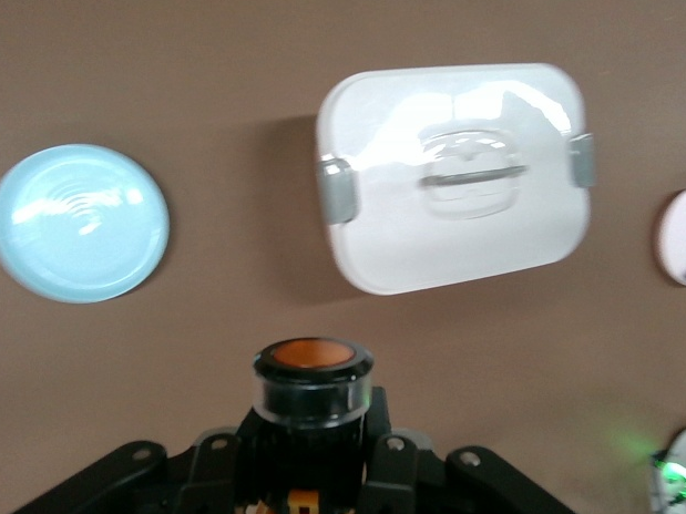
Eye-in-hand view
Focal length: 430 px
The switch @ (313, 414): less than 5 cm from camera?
Nope.
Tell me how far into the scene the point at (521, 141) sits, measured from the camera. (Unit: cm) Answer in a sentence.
The camera sees the point at (521, 141) at a depth of 49.5 cm.
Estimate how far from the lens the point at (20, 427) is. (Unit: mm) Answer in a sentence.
Relative to the camera, the point at (20, 427) sits at a depth of 525 mm.
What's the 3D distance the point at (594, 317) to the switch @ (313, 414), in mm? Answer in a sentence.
The point at (594, 317) and the switch @ (313, 414) sit about 771 mm from each other.
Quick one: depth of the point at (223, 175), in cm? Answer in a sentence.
From the lens, the point at (223, 175) is about 56.2 cm away.
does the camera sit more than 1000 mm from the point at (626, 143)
Nope.
